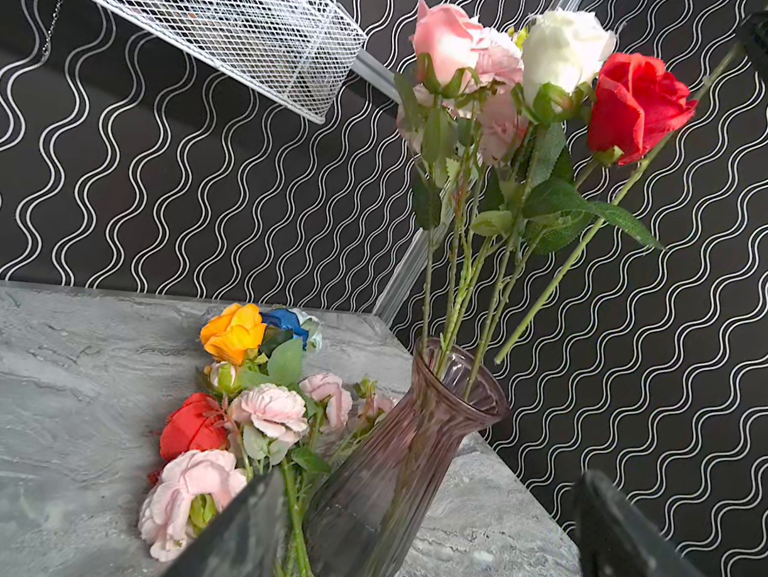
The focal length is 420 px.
Going by the picture, should the red bloom at pixel 643,106 be shifted left or right to make it less off-centre?
Answer:
Left
Hauling the ribbed smoky-pink vase over to the pale pink bloom at pixel 203,473, which side of the ribbed smoky-pink vase is the leading side, right or left?
Answer:
Left
If the arm adds an item to the right end of the row formed by the pale pink bloom at pixel 203,473 and the ribbed smoky-pink vase, which one does it go next to, the pale pink bloom at pixel 203,473 or the ribbed smoky-pink vase?
Answer:
The ribbed smoky-pink vase
After a quarter turn clockwise of the image, which of the pale pink bloom at pixel 203,473 or the red bloom at pixel 643,106 lies closer to the right edge?
Answer:
The red bloom
Pulled directly away from the camera, would the ribbed smoky-pink vase lead the way ahead of the red bloom at pixel 643,106?
Answer:
Yes
If this photo were flipped top to bottom, which half would the red bloom at pixel 643,106 appear in, right or left?
Answer:
Right
